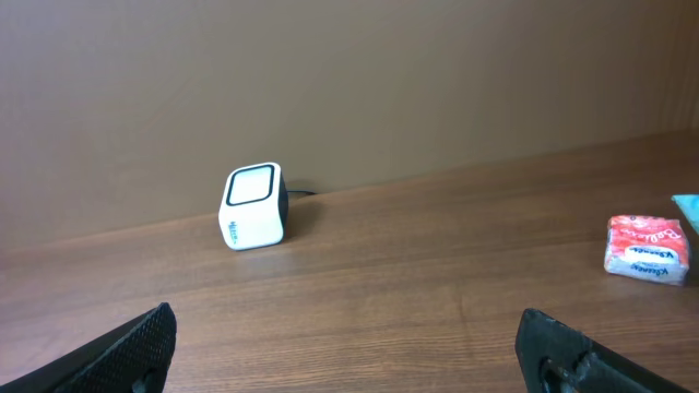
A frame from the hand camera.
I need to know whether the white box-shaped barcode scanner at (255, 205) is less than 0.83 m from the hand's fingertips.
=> yes
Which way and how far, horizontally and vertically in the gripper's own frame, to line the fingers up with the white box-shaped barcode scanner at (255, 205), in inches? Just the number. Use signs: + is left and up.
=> [5, -6]
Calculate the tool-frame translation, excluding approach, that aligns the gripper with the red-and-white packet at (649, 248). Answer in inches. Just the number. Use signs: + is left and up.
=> [-11, -4]
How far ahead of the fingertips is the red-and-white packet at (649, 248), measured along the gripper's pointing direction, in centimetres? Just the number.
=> 21
